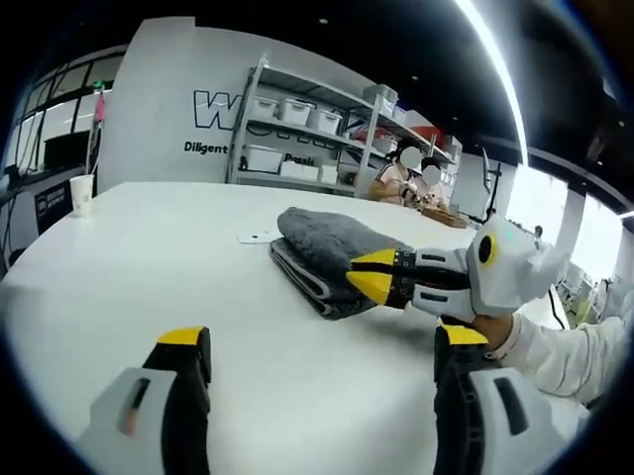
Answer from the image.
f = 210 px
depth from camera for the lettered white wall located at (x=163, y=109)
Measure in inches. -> Looks like 58.7 inches.
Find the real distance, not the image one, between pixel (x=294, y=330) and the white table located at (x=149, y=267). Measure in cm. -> That's roughly 19.1 centimetres.
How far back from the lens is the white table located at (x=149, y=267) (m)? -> About 0.188 metres.
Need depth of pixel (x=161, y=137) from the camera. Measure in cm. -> About 163.1 centimetres.
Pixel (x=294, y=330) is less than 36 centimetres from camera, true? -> Yes
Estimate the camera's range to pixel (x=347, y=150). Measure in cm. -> Roughly 299.6 centimetres.
